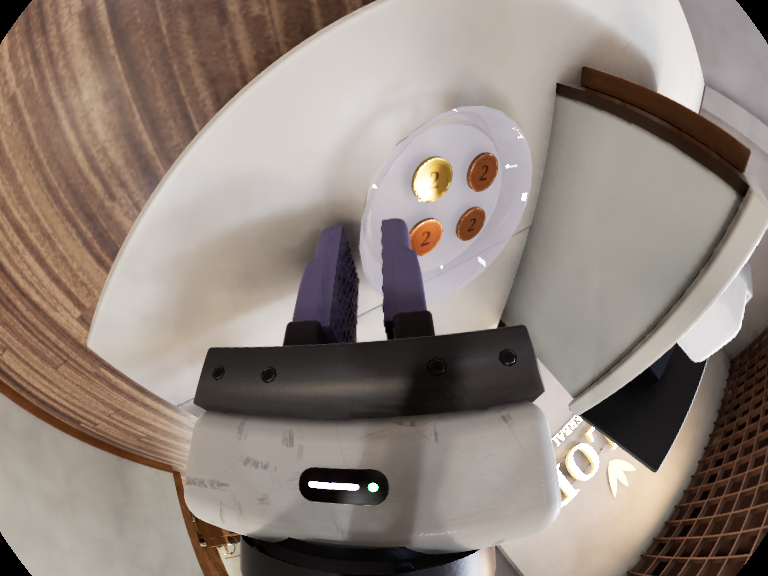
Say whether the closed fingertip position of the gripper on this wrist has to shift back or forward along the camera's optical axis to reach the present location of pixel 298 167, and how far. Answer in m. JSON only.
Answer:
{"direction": "back", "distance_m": 0.033}

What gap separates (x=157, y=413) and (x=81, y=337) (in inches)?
33.66

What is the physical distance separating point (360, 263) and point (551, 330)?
0.720ft

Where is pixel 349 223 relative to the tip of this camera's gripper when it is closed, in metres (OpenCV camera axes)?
(-0.009, -0.014, -0.002)

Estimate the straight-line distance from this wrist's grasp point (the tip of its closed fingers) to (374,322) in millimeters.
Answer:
73

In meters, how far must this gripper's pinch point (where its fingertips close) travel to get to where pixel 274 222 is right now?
0.047

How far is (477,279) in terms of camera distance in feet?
0.746

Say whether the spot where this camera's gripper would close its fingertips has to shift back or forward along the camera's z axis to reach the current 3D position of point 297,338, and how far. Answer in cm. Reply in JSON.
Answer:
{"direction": "back", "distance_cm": 5.2}

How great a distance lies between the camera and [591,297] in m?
0.184

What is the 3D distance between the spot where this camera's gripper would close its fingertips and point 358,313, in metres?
0.057

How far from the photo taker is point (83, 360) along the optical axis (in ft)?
2.582

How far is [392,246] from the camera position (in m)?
0.102

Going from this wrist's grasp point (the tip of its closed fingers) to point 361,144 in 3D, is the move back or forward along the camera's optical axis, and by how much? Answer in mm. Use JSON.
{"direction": "back", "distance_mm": 27}

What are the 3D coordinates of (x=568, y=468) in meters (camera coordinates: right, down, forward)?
(1.226, 1.199, 1.249)

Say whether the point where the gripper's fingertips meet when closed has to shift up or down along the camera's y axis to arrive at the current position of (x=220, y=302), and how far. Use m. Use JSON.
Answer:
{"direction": "down", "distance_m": 0.024}

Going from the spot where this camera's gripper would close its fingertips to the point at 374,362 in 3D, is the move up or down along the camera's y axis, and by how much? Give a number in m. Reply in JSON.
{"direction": "down", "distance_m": 0.035}

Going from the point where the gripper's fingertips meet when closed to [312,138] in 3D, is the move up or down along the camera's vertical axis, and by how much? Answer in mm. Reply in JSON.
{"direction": "up", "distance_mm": 41}

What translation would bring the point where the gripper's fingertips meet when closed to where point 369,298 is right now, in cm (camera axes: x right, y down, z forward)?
(-0.2, 2.3, 4.1)

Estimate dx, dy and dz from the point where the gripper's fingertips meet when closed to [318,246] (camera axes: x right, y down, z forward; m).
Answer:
(-0.020, 0.000, -0.022)

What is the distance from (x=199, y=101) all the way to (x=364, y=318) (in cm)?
93.4
